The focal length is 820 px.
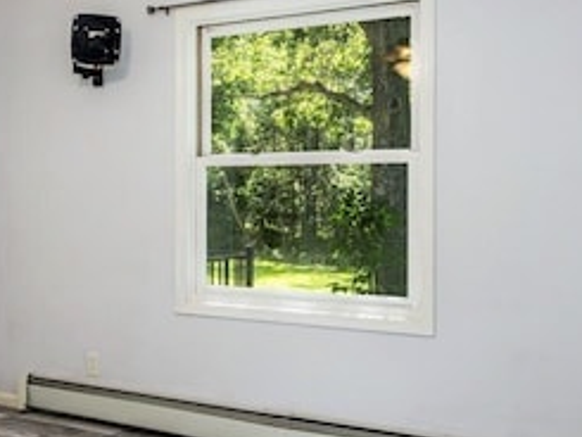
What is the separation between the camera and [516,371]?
11.7ft

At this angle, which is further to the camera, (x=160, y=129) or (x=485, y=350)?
(x=160, y=129)

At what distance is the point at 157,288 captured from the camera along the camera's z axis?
426 centimetres

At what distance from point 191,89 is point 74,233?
1.04 m

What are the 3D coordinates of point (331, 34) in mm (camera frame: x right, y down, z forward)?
(174, -864, 3970)

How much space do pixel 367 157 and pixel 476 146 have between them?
496mm

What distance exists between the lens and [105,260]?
4.37 meters

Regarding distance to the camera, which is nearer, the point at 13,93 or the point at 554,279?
the point at 554,279

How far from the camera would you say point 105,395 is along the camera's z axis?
4.28 m

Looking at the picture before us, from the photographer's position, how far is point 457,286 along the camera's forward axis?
3655mm

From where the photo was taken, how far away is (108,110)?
4373mm

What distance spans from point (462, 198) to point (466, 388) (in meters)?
0.81

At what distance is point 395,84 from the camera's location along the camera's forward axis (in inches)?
151

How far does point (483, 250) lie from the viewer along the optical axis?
11.8 ft

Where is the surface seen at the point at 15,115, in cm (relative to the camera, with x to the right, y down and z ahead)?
(-160, -60, 462)

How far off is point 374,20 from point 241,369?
1770 mm

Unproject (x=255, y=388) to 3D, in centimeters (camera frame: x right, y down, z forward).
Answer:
(-18, 83, 404)

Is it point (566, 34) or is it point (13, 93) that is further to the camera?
point (13, 93)

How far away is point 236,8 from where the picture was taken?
4.06 meters

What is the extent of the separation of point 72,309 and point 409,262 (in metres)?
1.89

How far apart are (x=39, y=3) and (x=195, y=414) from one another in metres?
2.45
